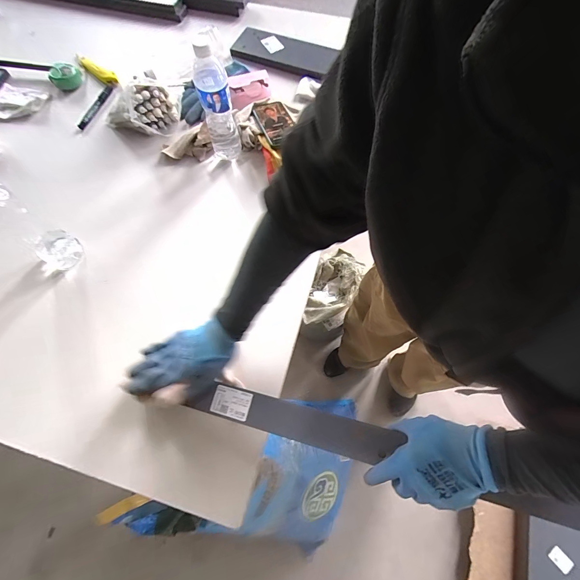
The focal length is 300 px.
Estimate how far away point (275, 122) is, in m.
0.682
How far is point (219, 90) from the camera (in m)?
0.575
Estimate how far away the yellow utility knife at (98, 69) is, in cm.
79.3
